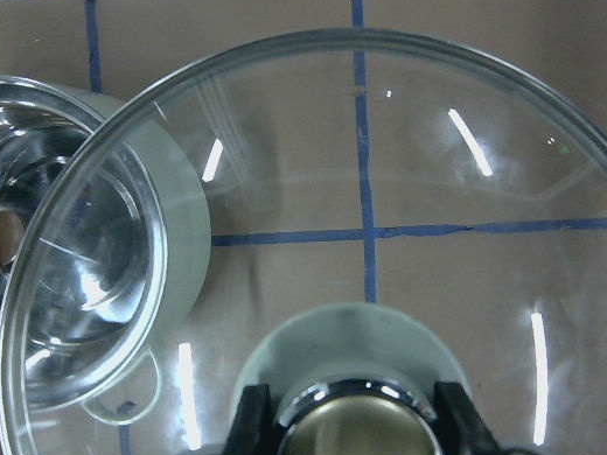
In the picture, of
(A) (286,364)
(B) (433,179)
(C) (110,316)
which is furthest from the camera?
(B) (433,179)

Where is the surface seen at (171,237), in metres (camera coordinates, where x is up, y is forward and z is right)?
(-0.007, 0.388, -0.094)

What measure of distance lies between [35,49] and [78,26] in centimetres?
4.6

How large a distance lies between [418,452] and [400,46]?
130mm

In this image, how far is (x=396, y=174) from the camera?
482 mm

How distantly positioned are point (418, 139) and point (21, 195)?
34.9cm

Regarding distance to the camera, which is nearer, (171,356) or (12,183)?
(12,183)

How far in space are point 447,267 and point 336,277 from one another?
101 millimetres

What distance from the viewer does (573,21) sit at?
1.503 ft

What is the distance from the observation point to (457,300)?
0.49m

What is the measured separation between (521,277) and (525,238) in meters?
0.04

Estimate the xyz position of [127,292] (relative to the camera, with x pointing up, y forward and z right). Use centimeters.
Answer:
(-5.2, 44.0, -14.1)

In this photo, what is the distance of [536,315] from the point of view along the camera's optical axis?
485mm

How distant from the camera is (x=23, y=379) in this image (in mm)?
193

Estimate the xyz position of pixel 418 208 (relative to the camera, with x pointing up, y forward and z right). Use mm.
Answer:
(17, 484, 104)

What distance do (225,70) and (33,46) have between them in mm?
391

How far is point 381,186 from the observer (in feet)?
1.59

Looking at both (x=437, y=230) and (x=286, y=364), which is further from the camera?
(x=437, y=230)

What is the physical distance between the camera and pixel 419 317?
49.4 centimetres

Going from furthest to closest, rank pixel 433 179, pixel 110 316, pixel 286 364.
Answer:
pixel 433 179, pixel 110 316, pixel 286 364

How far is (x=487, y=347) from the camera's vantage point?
49.2 centimetres

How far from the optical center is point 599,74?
46.1cm

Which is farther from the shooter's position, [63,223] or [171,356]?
[171,356]
